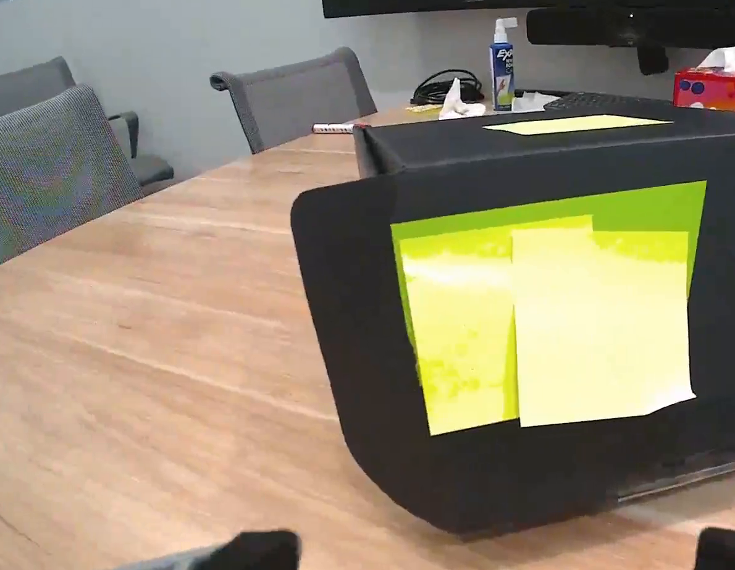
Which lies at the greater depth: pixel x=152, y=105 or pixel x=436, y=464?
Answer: pixel x=152, y=105
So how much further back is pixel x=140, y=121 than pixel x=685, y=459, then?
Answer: 220.2 cm
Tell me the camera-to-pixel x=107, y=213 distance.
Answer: 93.2 cm
